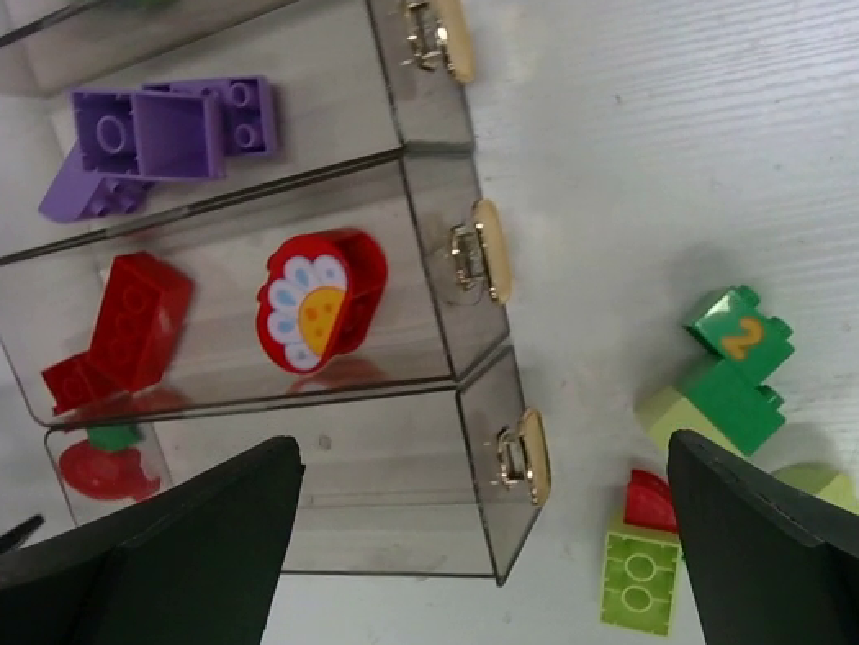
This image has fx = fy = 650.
Can you tell me if the lime brick at (x=642, y=581) is right or left of the tray at (x=408, y=310) in this shot? -> Right
is the red brick at (x=136, y=320) right of the gripper? Answer yes or no. -> No
Going by the photo, to move the green brick at (x=737, y=334) to where the tray at (x=408, y=310) is, would you go right or left? -> Left
